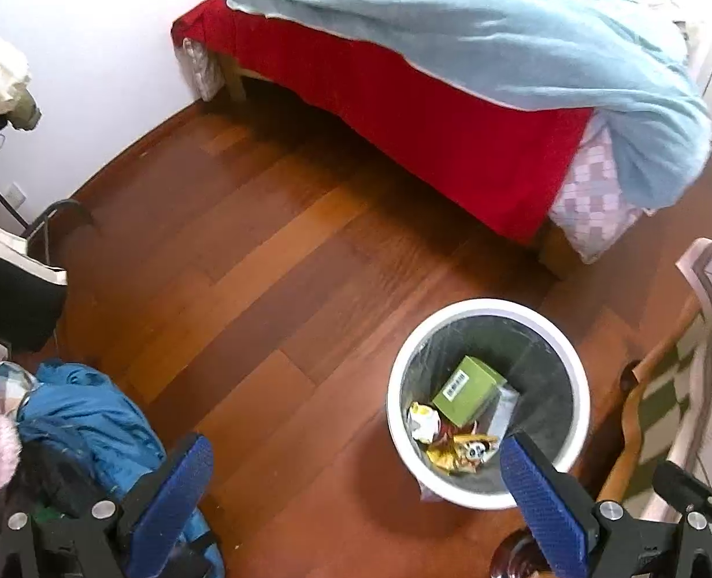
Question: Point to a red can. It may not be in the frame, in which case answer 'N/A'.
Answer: N/A

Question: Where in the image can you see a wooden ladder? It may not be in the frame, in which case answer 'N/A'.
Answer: N/A

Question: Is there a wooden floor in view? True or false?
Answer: true

